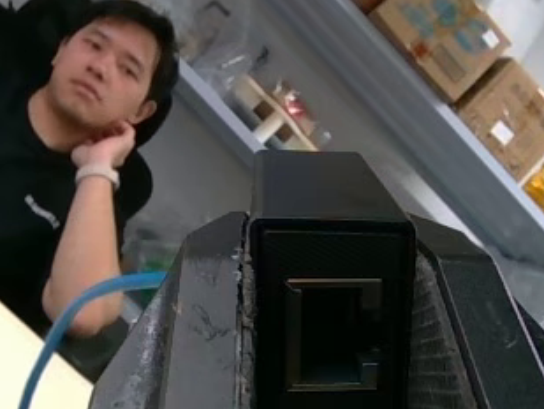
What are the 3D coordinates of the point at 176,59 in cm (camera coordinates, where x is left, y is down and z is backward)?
(17.1, -26.1, -123.6)

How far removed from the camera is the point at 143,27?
45.47 inches

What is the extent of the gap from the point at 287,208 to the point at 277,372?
0.020 meters

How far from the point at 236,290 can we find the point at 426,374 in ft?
0.075

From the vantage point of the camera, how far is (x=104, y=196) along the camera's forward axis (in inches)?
40.60

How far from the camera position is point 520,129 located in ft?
5.781

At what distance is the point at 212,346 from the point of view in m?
0.067

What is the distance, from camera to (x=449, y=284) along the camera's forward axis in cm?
7.5

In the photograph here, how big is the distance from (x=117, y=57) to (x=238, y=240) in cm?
109.5

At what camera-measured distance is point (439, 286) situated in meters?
0.075

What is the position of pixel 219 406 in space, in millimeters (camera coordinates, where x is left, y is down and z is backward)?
(5, 18, -62)

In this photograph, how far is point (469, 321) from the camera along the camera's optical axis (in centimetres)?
7.0

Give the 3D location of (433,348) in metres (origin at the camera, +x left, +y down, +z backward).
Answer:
(-0.017, 0.015, -0.075)

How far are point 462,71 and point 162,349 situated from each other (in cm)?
167.5

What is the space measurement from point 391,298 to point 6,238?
38.75 inches

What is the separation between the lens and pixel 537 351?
69 millimetres

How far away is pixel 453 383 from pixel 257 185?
0.129ft

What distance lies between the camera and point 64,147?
109.7 cm
